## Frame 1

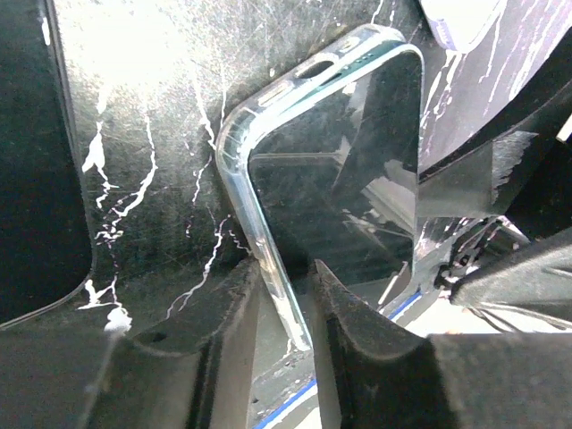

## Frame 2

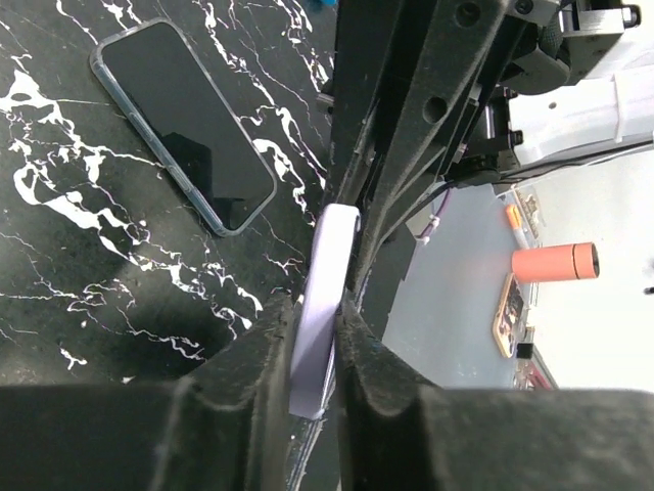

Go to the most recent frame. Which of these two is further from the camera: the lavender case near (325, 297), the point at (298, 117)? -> the point at (298, 117)
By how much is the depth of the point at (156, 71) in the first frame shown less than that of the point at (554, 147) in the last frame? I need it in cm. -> 33.7 centimeters
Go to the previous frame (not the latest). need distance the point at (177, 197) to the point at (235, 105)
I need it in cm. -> 3.0 centimeters
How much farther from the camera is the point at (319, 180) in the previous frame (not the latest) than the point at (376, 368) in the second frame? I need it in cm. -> 4.0 centimeters
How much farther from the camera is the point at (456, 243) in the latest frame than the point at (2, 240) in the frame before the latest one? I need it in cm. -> 57.5 centimeters
